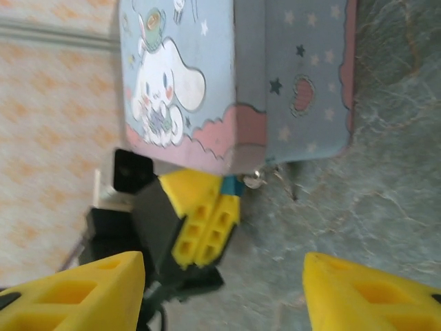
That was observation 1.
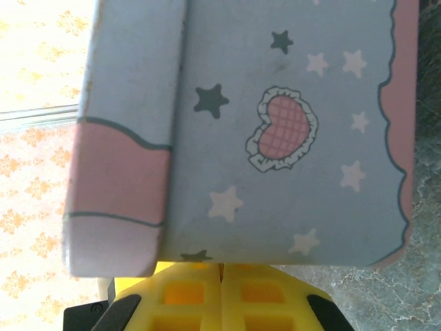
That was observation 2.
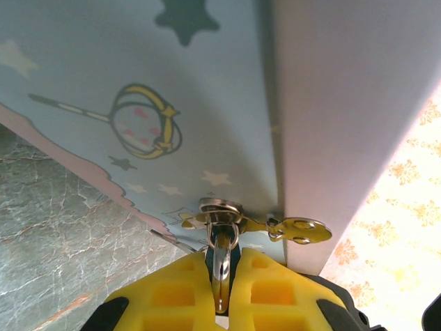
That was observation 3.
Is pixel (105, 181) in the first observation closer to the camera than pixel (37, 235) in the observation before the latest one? Yes
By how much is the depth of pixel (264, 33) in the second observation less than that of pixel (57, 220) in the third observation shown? 5.9 centimeters
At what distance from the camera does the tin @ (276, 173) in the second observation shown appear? Approx. 5.7 centimeters
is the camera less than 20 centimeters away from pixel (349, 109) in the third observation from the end Yes
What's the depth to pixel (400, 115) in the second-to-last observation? Approx. 6.2 centimeters
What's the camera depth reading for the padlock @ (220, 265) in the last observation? Approx. 6.5 centimeters
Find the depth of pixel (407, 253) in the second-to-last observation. Approx. 10.6 centimeters
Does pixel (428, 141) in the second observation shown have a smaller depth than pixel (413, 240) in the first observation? Yes
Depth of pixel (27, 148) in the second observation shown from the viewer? Approx. 69.3 centimeters
